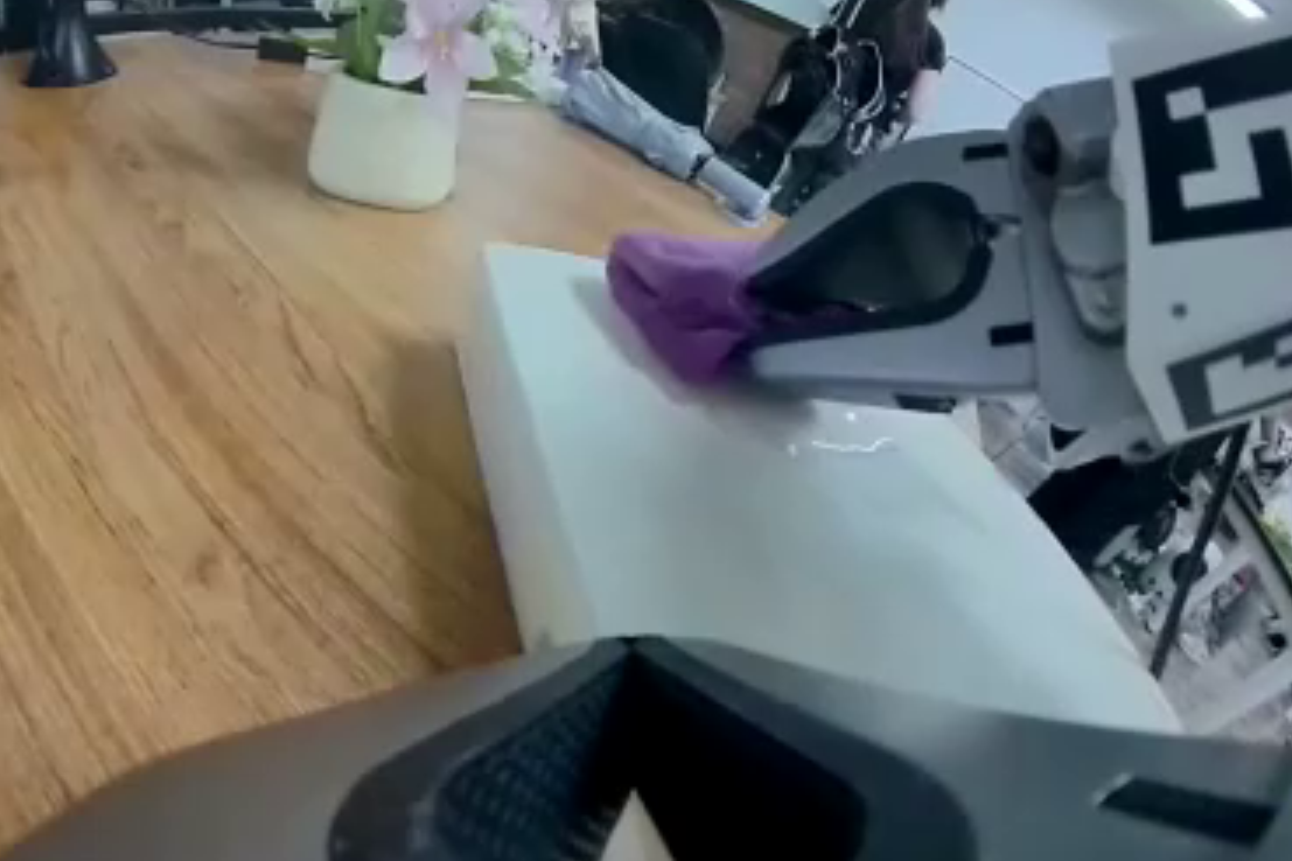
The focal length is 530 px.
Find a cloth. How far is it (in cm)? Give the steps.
Pixel: (681, 288)
Opposite edges: (617, 308), (758, 308)
Size in the image = 758 - 617 = 141 px
True size: about 5.4 cm
Depth = focal length * true size / size in the image = 530 * 5.4 / 141 = 20.3 cm
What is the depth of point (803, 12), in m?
3.49
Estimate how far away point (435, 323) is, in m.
0.26
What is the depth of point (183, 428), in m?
0.16
